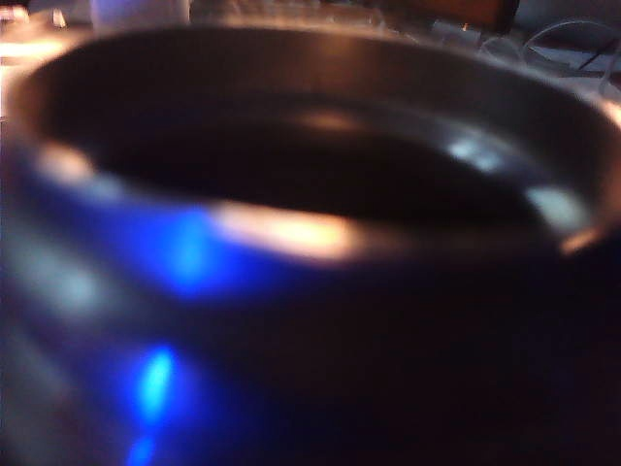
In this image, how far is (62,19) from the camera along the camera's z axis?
850 mm
